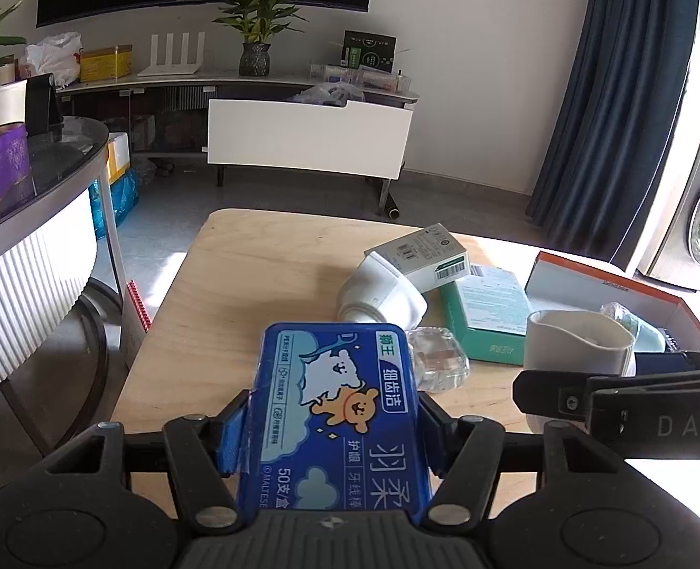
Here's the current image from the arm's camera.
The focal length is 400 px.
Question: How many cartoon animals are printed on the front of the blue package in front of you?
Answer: There are two cartoon animals on it.

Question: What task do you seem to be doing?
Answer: You seem to be gripping a blue package to pick it up or move it at the wooden table.

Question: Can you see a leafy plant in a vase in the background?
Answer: Yes, you can.

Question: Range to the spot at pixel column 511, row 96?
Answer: about 1.392 m

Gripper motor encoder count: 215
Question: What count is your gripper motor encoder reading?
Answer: Your gripper motor encoder is reading 215 counts.

